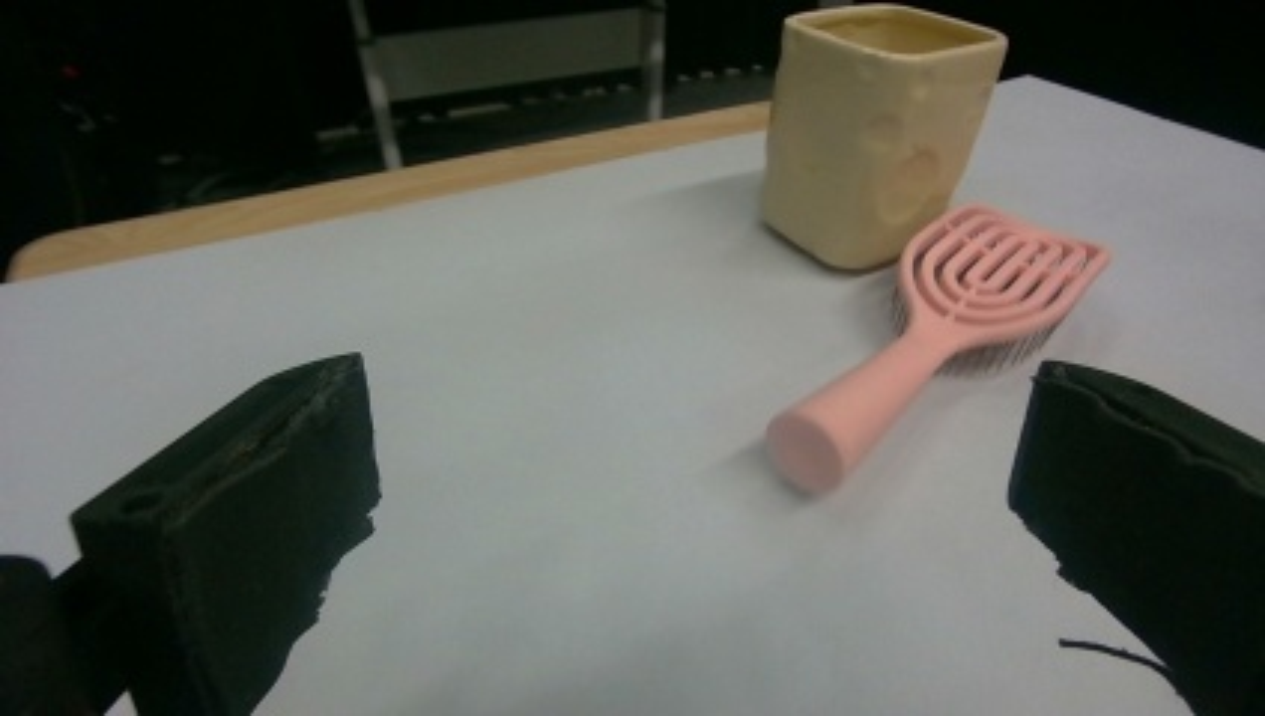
Is the right half of the image free of the pink hairbrush?
(A) yes (B) no
Answer:
B
If only the left half of the picture were kept, would the handle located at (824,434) be cropped out?
(A) no (B) yes
Answer:
B
If this picture were projected onto a translucent screen, which side would the handle be on for someone watching from behind it: left or right?
(A) left (B) right
Answer:
A
